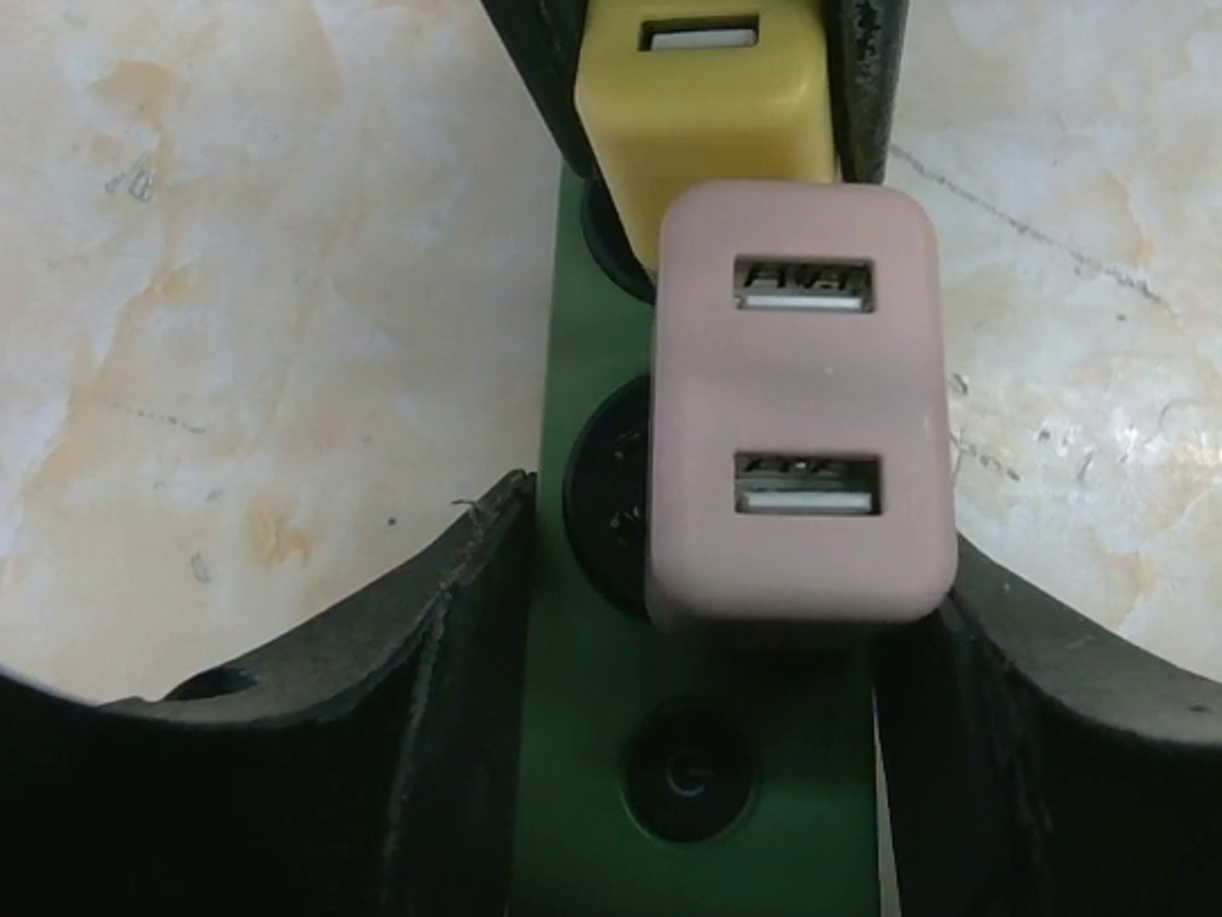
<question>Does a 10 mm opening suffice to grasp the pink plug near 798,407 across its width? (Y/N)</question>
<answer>N</answer>
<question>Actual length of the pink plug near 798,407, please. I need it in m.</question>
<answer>0.038 m</answer>
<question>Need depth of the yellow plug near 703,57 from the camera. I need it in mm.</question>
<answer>97 mm</answer>
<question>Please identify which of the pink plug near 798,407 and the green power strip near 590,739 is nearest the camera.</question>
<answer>The pink plug</answer>
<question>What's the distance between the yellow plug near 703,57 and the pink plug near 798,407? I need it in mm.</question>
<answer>38 mm</answer>
